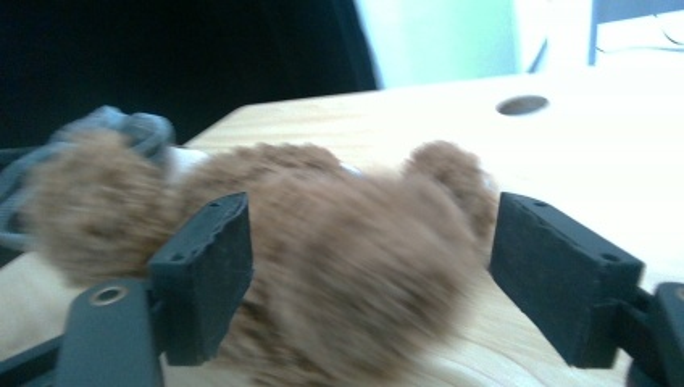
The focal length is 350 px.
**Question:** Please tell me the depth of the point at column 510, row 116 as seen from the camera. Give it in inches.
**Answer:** 14.1in

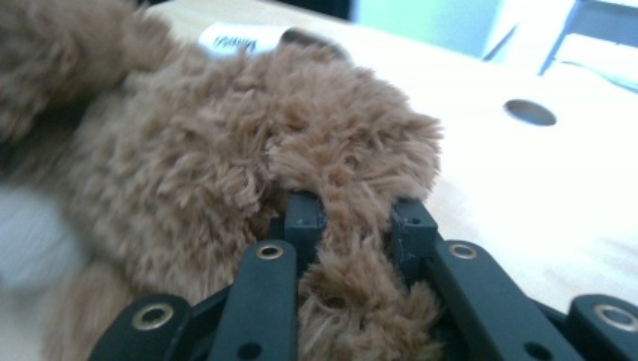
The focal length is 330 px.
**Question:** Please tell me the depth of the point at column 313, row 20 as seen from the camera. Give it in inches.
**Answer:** 19.0in

